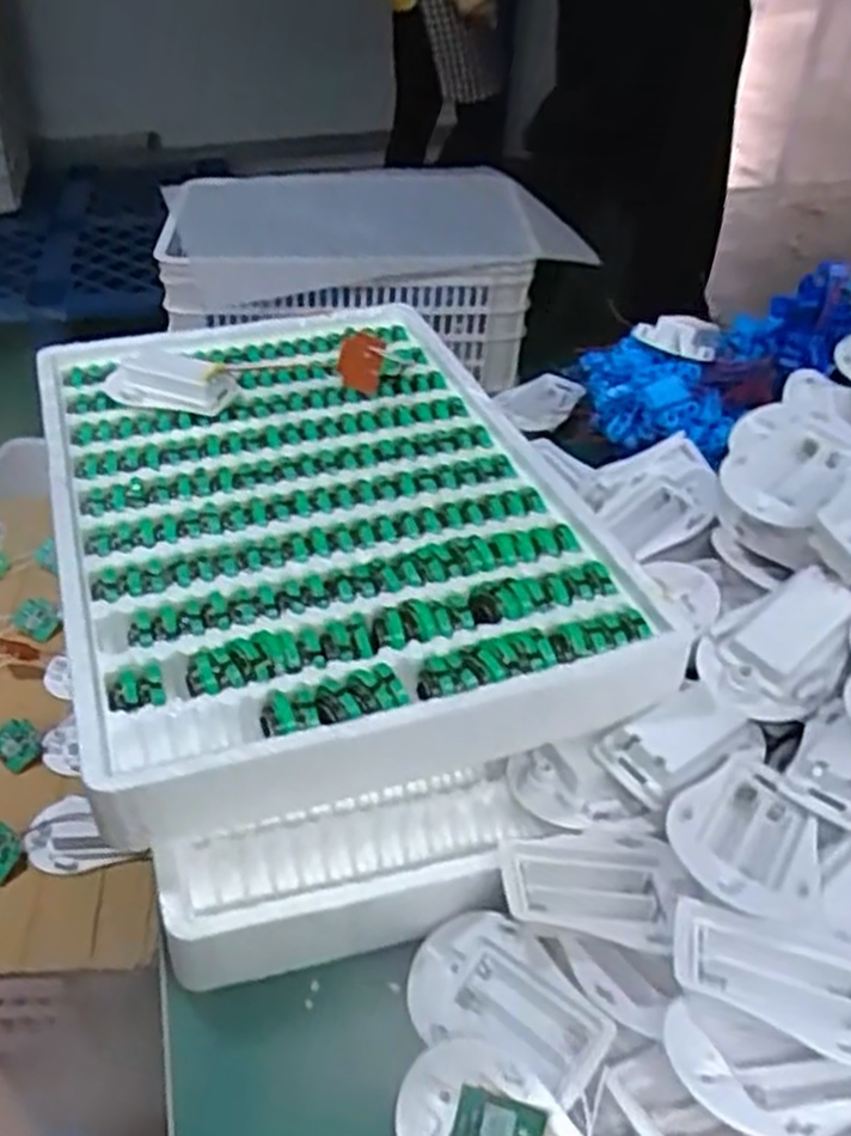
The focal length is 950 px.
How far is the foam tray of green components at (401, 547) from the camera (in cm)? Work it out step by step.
Edge pixels: (83, 780), (690, 633)
Physical span ≈ 33.0 cm
Span in the image = √((690 − 83)² + (780 − 633)²) = 625 px
Depth = focal length × physical span / span in the image = 950 × 33.0 / 625 = 50.2 cm
